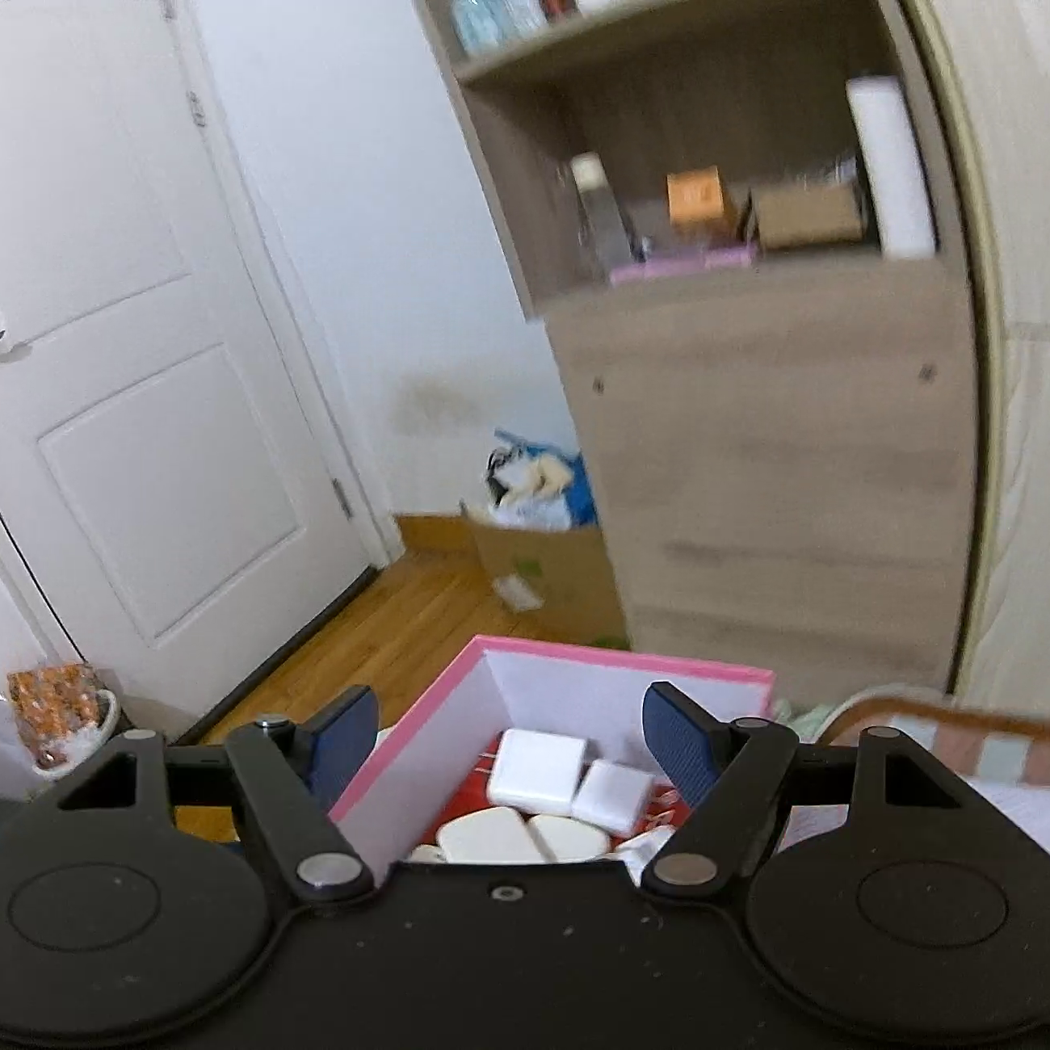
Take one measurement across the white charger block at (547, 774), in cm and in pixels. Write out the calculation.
True span ≈ 5.5 cm
Edges: (494, 762), (578, 781)
Span in the image = sqrt((578 - 494)^2 + (781 - 762)^2) = 86 px
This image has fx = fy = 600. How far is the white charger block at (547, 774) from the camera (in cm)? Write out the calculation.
Depth = focal length * true span / span in the image = 600 * 5.5 / 86 = 38.4 cm
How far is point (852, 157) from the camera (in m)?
0.530
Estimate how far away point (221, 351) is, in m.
1.179
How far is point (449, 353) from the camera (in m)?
1.208
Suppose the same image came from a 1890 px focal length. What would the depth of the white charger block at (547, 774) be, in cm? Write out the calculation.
Depth = focal length * true span / span in the image = 1890 * 5.5 / 86 = 120.9 cm
